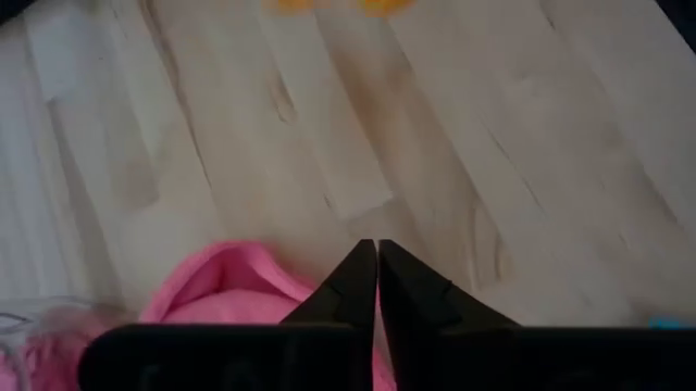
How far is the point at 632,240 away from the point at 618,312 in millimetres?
44

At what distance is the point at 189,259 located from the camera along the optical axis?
0.237 metres

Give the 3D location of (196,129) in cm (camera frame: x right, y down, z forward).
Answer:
(-13.0, -5.8, 29.6)

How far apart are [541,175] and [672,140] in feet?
0.250

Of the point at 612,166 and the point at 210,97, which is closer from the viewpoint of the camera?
the point at 612,166

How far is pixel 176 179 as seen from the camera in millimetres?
295

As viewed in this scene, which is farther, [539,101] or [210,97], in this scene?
[210,97]

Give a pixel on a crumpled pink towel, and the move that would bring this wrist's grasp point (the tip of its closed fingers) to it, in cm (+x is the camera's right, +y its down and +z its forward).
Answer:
[223, 285], offset (-9.8, 4.1, 13.5)

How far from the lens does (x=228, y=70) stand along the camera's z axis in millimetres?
295

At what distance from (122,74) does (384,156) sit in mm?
261

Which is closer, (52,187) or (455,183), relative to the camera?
(455,183)

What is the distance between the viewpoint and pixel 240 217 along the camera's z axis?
0.905ft

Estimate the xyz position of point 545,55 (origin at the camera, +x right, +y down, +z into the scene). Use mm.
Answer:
(131, -96, 234)

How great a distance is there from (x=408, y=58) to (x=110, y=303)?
0.315m

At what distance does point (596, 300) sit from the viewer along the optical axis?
0.690 ft

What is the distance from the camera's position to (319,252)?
0.842 ft

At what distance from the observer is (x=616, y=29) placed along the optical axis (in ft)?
0.740

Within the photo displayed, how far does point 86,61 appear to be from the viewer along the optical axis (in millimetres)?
337
